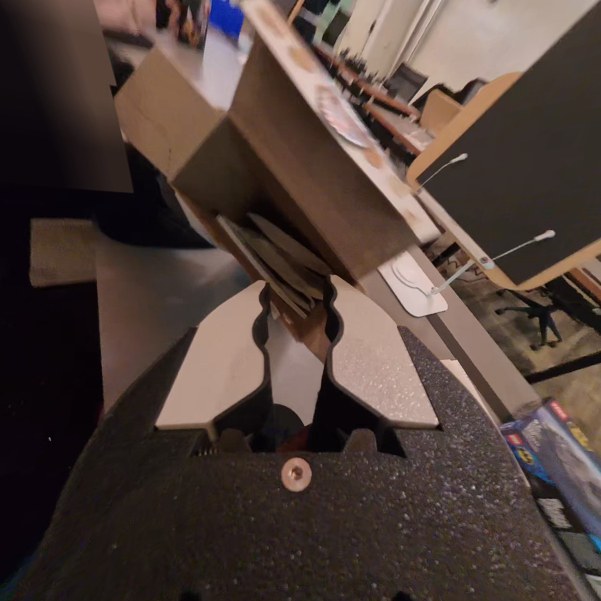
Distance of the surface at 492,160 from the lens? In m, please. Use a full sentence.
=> The estimated depth of the surface at 492,160 from the camera is 0.443 m.
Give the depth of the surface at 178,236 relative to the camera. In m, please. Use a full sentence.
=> Judging by eye, the surface at 178,236 is 0.369 m from the camera.
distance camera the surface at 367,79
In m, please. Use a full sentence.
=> The camera sees the surface at 367,79 at a depth of 2.235 m.
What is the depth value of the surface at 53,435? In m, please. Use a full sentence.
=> In this image, the depth of the surface at 53,435 is roughly 0.235 m.
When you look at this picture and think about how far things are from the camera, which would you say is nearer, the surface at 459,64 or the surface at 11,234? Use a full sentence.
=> In the comparison between the surface at 459,64 and the surface at 11,234, the closer to the camera is the surface at 11,234.
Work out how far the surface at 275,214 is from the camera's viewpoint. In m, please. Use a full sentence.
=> The photo places the surface at 275,214 at a depth of 0.228 m.
